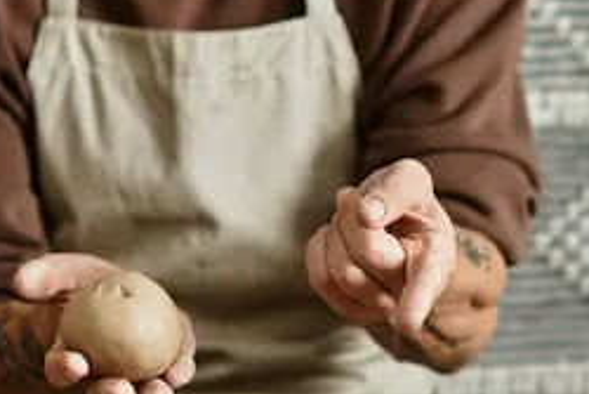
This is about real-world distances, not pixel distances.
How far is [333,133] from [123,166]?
206 millimetres

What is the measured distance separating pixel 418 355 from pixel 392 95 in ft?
0.85

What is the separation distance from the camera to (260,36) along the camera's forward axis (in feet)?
6.02

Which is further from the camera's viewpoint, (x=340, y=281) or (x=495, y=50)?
(x=495, y=50)

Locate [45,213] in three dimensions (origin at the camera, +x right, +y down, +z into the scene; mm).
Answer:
(-245, 16, 1879)

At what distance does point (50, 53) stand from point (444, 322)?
461 mm

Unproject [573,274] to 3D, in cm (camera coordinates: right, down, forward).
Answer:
(34, 9, 225)

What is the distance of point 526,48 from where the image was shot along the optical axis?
7.20 ft

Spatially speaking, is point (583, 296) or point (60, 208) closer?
point (60, 208)

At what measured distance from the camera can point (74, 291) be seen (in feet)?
5.26

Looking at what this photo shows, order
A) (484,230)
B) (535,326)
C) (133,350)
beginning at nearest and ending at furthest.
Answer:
(133,350), (484,230), (535,326)

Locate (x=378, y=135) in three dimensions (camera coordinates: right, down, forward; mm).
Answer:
(81, -60, 1823)

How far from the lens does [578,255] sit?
2241mm

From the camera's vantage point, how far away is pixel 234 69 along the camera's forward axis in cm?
183

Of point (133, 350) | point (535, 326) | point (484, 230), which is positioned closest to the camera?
point (133, 350)

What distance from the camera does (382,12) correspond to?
1847mm

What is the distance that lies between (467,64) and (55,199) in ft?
1.40

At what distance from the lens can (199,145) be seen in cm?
182

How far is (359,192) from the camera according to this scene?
1.58 metres

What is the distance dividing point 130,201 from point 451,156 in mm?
312

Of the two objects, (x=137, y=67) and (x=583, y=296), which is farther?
(x=583, y=296)

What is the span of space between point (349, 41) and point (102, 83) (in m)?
0.25

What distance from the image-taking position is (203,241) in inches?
71.8
